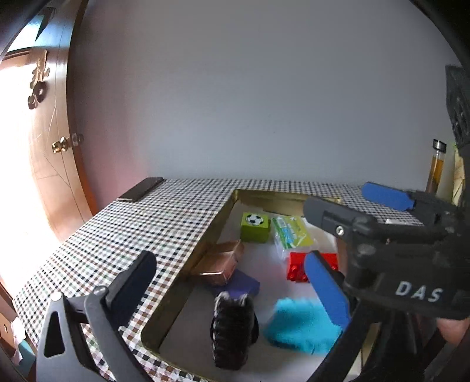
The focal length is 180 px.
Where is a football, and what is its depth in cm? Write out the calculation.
Location: (255, 227)
Endpoints: (241, 226), (270, 228)
Span in pixels = sqrt((270 - 241)^2 + (228 - 226)^2) = 29 px
True span: about 4.0 cm
Depth = focal length * true span / span in pixels = 180 * 4.0 / 29 = 24.8 cm
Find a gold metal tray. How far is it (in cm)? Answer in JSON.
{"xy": [206, 235], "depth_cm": 21.5}
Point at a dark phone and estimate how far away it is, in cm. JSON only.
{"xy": [141, 189], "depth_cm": 47.7}
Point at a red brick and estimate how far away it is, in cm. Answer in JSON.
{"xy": [297, 266], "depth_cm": 17.7}
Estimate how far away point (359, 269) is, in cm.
6.1
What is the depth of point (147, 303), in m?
0.173
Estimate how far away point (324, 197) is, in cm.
39.2
